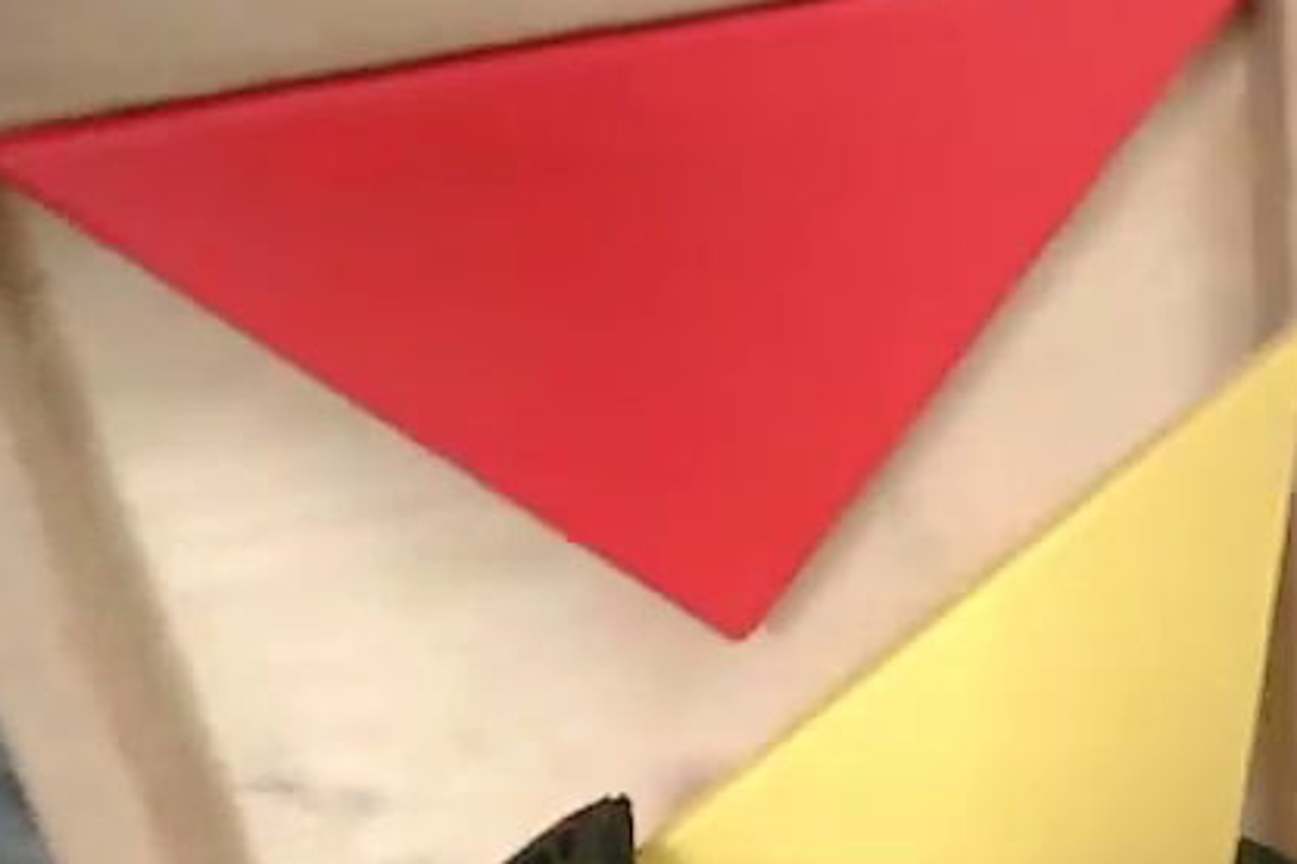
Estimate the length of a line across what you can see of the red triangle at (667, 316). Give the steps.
Actual span ≈ 5.1 cm
Endpoints: (620, 30), (719, 627)
Apparent span = √((719 - 620)² + (627 - 30)²) = 605 px
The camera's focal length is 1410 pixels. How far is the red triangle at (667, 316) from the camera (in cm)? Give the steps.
Depth = focal length × actual span / apparent span = 1410 × 5.1 / 605 = 11.9 cm
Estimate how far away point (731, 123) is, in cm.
11.5
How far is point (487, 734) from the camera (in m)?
0.138
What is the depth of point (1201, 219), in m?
0.129
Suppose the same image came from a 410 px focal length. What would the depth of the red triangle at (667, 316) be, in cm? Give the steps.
Depth = focal length × actual span / apparent span = 410 × 5.1 / 605 = 3.5 cm
